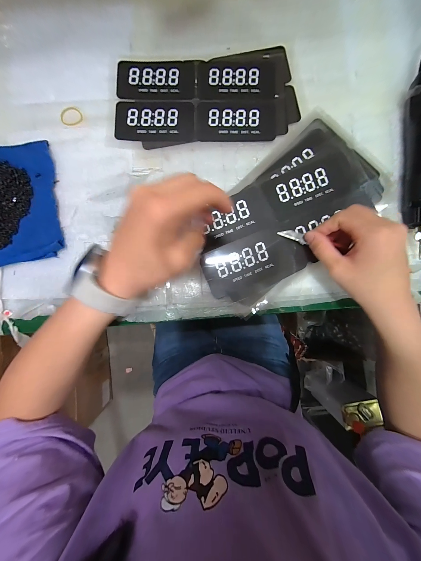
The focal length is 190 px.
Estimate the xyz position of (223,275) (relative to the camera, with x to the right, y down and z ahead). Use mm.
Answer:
(18, -6, 253)

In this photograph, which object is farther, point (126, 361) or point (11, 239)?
point (126, 361)

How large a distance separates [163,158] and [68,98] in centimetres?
16.1

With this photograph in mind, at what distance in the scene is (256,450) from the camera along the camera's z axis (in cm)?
21.2

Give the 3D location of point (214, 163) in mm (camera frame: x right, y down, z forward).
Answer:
(6, -165, 271)

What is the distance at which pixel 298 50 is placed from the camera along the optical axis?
0.273 meters

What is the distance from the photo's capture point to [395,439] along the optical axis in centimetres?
23.3

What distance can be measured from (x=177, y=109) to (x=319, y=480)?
46.7cm

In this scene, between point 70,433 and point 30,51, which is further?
point 30,51

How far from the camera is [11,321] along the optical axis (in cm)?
26.3

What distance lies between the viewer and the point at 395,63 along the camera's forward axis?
269 mm

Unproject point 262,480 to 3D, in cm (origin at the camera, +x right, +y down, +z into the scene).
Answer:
(5.0, 19.0, 18.1)

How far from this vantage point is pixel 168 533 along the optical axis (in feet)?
0.505

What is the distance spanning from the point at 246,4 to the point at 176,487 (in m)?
0.606

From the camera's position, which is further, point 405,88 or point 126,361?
point 126,361

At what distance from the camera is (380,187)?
0.262m

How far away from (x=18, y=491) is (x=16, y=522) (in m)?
0.019

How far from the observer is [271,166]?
0.264m

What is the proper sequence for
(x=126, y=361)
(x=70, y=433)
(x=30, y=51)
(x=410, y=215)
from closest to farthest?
(x=70, y=433)
(x=410, y=215)
(x=30, y=51)
(x=126, y=361)

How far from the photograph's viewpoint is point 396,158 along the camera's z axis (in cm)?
26.6

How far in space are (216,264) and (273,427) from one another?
21.8 centimetres

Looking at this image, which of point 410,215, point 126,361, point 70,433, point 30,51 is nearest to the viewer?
point 70,433

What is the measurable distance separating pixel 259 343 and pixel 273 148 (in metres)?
0.378
